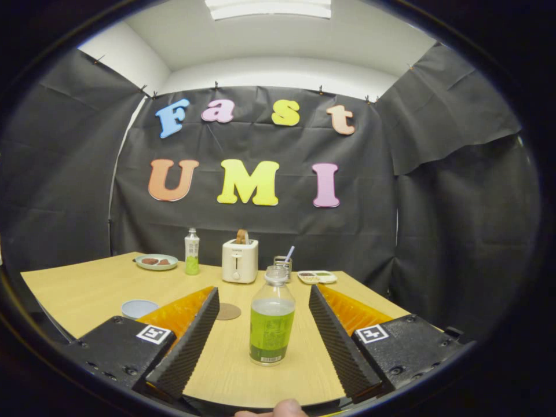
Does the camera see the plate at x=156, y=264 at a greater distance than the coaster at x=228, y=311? Yes
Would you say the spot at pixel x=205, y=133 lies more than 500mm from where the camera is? Yes
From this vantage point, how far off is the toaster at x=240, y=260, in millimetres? 632mm
